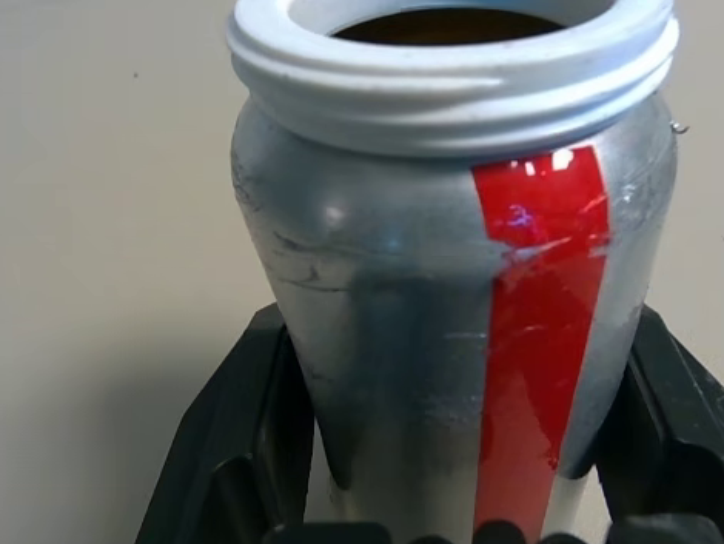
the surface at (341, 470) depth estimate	0.095 meters.
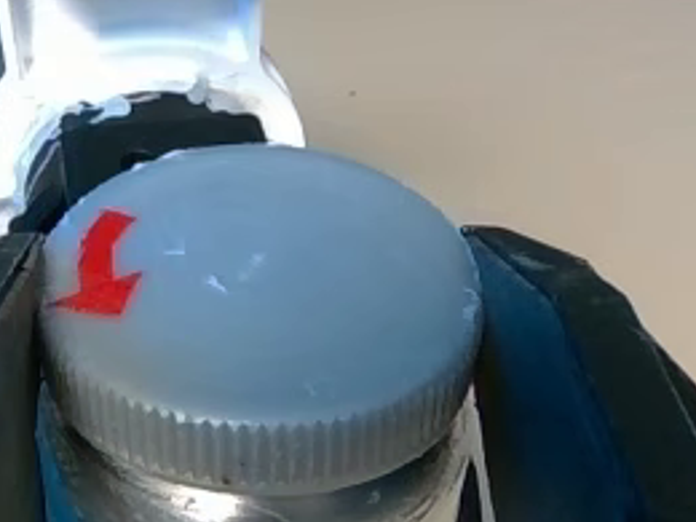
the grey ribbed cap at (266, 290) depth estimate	0.118 meters.
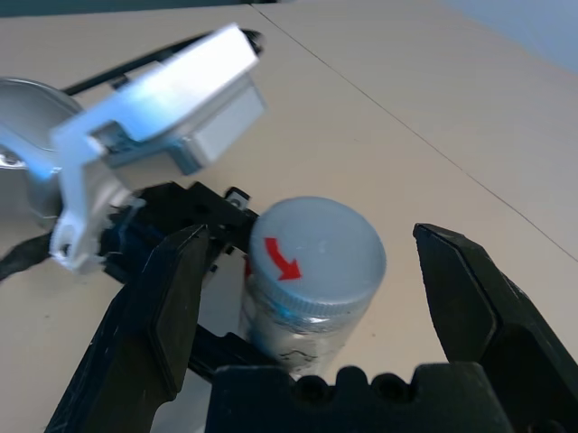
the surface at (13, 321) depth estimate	0.248 meters.
